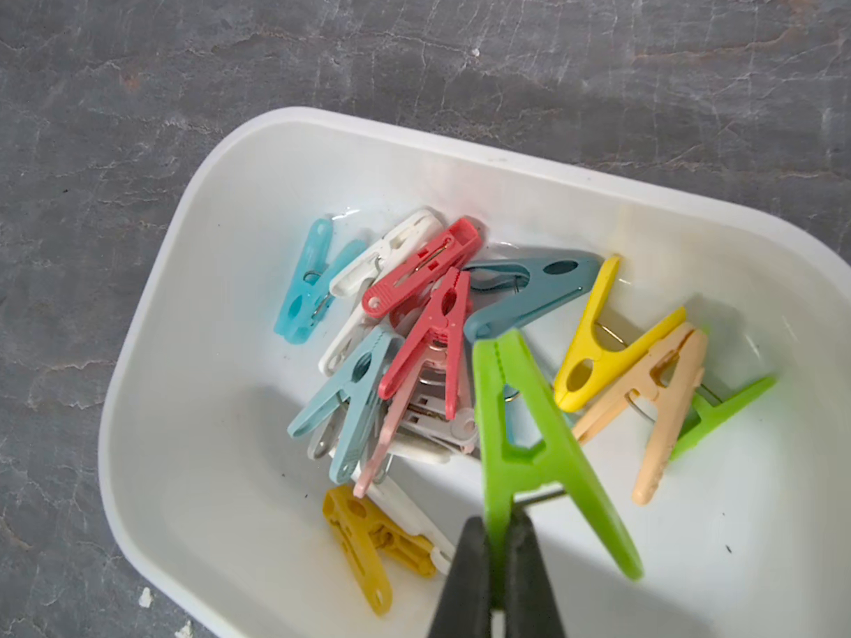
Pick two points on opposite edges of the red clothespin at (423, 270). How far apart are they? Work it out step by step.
Physical span ~ 5.7 cm
Endpoints: (367, 313), (478, 229)
Span in the image = sqrt((478 - 367)**2 + (313 - 229)**2) = 139 px
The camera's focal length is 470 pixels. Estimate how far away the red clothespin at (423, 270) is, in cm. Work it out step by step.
Distance = focal length * physical span / span in the image = 470 * 5.7 / 139 = 19.3 cm
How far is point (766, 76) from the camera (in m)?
0.20
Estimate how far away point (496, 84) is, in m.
0.23
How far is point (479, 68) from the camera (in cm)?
23.8
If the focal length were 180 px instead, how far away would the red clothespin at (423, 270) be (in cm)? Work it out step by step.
Distance = focal length * physical span / span in the image = 180 * 5.7 / 139 = 7.4 cm
